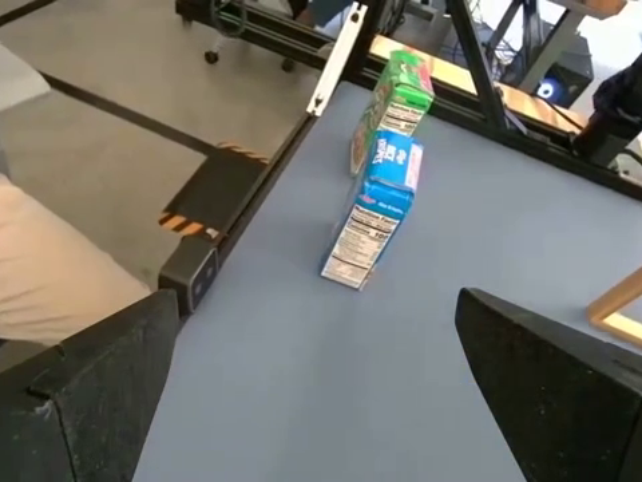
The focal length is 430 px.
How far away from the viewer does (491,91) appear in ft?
1.990

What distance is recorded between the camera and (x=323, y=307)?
38.9 centimetres

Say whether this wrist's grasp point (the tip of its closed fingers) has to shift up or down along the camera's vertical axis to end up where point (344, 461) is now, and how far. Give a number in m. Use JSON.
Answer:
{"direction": "down", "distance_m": 0.138}

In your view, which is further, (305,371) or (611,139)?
(611,139)

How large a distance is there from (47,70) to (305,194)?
1.866 meters

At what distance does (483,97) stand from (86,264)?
600 mm

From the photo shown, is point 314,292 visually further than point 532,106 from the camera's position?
No

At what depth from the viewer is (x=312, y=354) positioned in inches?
14.07

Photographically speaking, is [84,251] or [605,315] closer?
[605,315]

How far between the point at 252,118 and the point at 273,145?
0.189m

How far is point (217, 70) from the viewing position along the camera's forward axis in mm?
2085

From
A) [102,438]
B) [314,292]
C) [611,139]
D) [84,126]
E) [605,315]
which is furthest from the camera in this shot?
[84,126]

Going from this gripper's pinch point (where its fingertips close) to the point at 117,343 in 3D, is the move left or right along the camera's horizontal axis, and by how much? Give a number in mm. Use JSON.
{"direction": "left", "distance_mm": 37}

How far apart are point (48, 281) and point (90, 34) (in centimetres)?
196.5

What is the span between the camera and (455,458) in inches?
13.24

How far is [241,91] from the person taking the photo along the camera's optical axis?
6.618 feet

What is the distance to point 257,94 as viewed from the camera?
2.035m

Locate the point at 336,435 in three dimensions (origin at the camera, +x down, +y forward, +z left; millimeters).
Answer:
(143, 322, -11)

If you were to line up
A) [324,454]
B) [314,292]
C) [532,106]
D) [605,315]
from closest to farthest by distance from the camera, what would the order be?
[324,454], [314,292], [605,315], [532,106]

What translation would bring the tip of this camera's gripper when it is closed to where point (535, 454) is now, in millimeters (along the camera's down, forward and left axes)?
(21, -26, -39)

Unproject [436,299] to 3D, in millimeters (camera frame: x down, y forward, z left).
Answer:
(56, 430, -110)

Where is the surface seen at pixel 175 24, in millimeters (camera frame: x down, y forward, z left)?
(-1150, 2261, 773)

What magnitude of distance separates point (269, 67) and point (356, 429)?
2158mm

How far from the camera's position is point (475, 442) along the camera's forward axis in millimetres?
349

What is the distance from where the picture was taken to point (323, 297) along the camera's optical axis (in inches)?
15.55

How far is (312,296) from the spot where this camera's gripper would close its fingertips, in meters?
0.285
